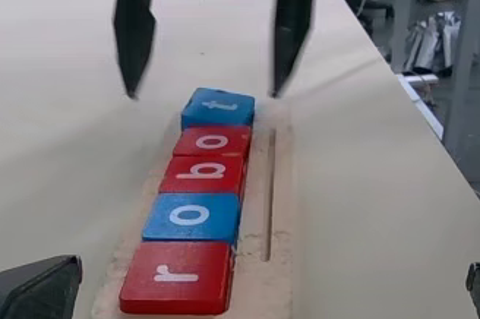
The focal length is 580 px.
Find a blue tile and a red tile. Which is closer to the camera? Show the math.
Blue tile: pixel (180, 217), depth ≈ 20.5 cm
Red tile: pixel (173, 277), depth ≈ 17.7 cm
Comparison: 17.7 < 20.5
Closer: red tile
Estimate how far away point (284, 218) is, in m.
0.21
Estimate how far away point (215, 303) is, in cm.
16.7
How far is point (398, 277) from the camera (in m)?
0.19
